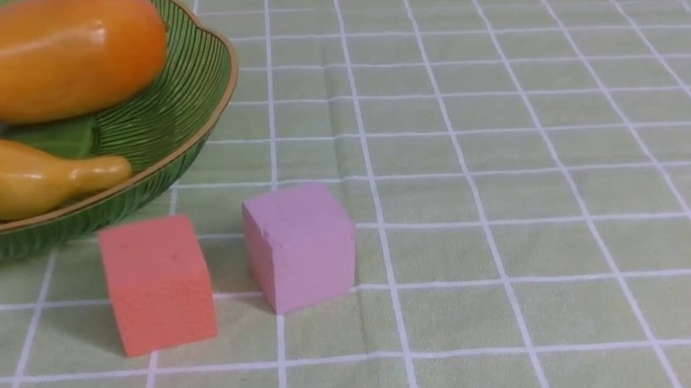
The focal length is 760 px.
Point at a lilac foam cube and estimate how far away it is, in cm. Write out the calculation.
Position in the image: (296, 220)
Opposite edges: (284, 188), (319, 303)
Span in pixels = √((319 − 284)² + (303 − 188)²) = 120 px
Real span ≈ 4.8 cm
Depth = focal length × real span ÷ span in pixels = 760 × 4.8 ÷ 120 = 30.4 cm
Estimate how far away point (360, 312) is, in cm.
30.8
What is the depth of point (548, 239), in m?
0.342
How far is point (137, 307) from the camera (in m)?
0.273
